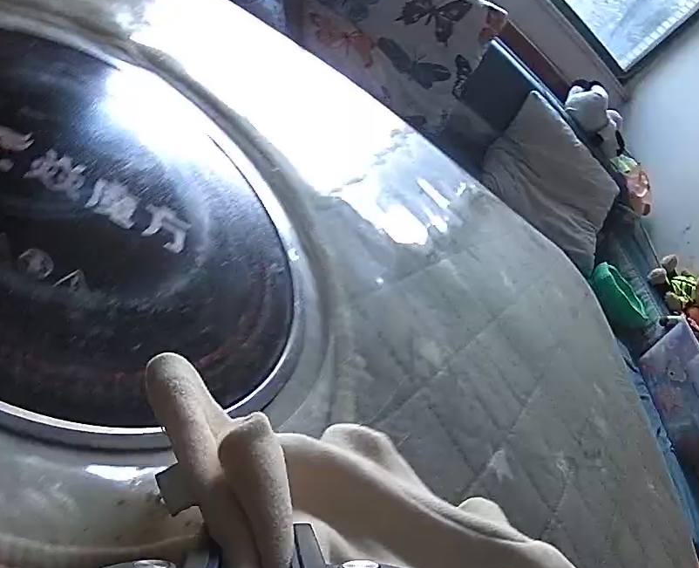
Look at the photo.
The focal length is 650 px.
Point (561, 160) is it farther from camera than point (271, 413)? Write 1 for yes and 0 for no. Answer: 1
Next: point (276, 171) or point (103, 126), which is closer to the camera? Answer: Point (103, 126) is nearer.
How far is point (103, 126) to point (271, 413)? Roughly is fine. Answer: approx 0.15 metres
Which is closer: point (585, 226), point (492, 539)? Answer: Point (492, 539), by the look of it.
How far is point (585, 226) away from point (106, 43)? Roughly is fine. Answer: 2.25 metres or so.
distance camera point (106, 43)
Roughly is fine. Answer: It's 0.32 metres away.
